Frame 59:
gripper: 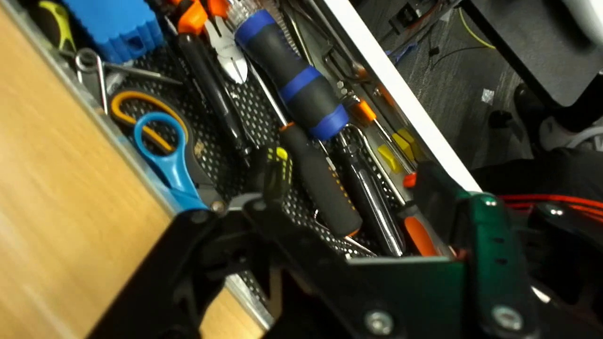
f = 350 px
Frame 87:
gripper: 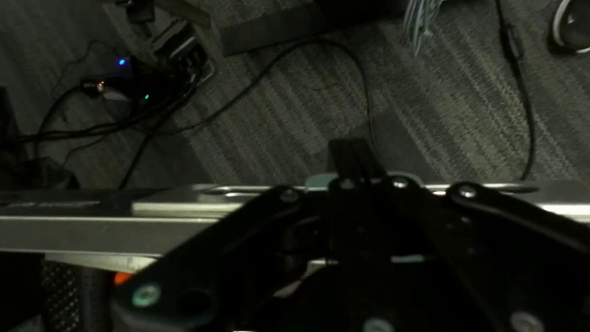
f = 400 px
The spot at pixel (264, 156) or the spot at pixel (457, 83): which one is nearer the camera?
Pretty sure it's the spot at pixel (457, 83).
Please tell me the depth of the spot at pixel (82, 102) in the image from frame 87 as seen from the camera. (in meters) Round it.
Its depth is about 1.46 m.
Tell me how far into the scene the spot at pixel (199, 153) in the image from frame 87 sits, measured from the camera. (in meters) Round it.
It's 1.36 m away.
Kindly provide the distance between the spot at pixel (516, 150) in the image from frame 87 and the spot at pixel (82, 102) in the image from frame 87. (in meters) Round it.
About 1.45 m.
